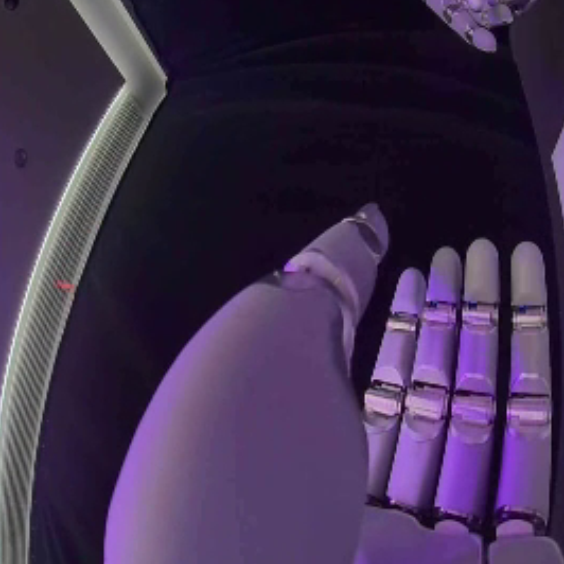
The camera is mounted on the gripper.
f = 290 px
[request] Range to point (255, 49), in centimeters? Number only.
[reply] 127.5
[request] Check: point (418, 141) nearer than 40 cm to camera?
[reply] no
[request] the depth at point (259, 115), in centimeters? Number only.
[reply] 101.8
